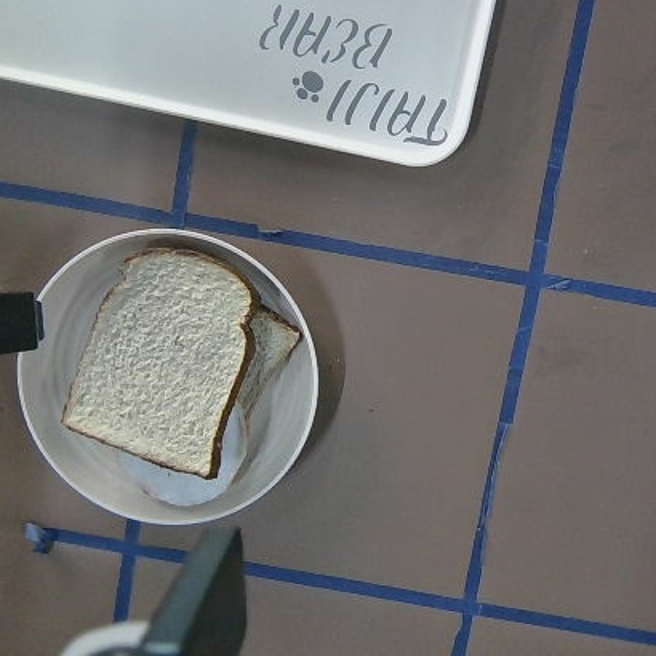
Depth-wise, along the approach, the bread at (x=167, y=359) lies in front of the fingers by 0.32 m.
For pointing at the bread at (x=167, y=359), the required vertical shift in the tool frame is down.
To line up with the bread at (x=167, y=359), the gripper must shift left.
